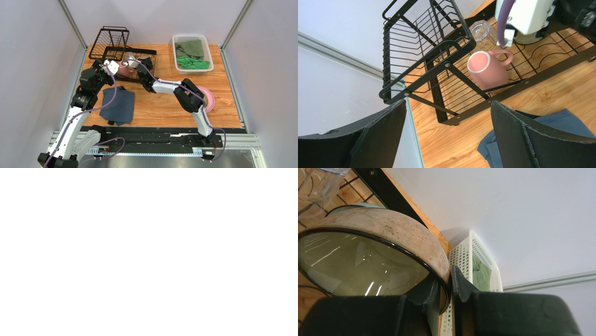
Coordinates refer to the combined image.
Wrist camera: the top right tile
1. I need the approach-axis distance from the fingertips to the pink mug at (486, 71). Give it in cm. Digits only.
16.1
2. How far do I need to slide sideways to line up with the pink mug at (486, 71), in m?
0.083 right
